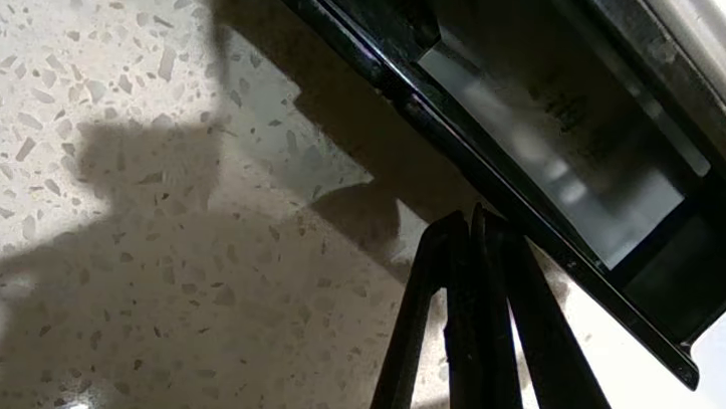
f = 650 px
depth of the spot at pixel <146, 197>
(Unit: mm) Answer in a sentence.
From the lens, the spot at pixel <146, 197> is about 167 mm away.
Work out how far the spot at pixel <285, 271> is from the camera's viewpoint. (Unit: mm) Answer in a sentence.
The spot at pixel <285, 271> lies at roughly 176 mm from the camera.
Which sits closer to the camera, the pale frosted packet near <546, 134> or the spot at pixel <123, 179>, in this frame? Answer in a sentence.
Depth-wise, of the pale frosted packet near <546, 134> and the spot at pixel <123, 179>, the nearer is the pale frosted packet near <546, 134>.
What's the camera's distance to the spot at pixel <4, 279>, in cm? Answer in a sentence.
Looking through the camera, the spot at pixel <4, 279> is about 16.7 cm away.
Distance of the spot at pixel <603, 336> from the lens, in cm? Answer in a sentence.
The z-distance from the camera to the spot at pixel <603, 336> is 19.2 cm.
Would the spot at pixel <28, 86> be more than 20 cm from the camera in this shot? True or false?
False
